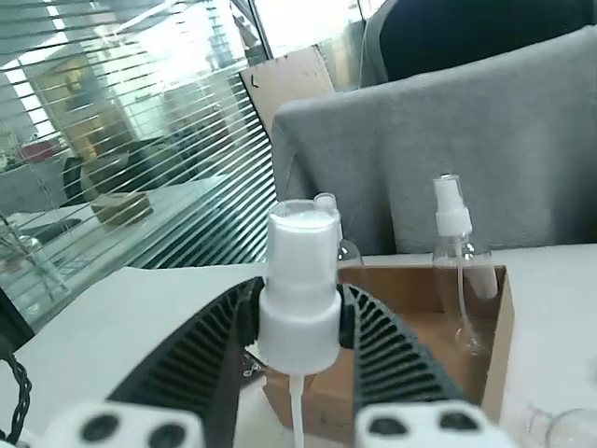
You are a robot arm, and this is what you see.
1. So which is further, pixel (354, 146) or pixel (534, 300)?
pixel (354, 146)
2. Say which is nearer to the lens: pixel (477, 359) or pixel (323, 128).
pixel (477, 359)
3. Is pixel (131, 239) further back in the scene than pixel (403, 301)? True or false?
true
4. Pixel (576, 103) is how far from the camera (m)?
approximately 0.41 metres
